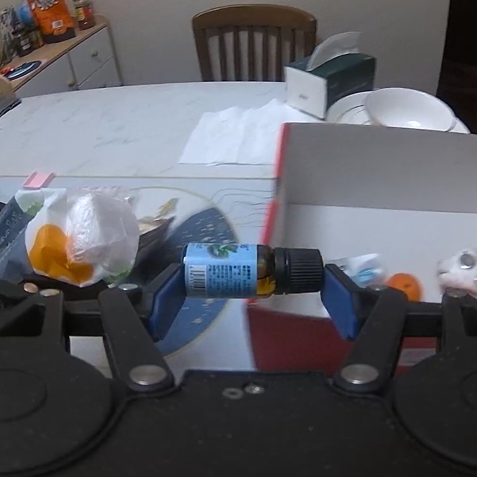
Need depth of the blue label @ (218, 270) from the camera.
13.3 centimetres
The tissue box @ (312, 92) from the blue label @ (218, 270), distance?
45.5 centimetres
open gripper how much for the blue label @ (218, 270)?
2.8 centimetres
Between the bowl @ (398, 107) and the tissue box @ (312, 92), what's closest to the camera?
the bowl
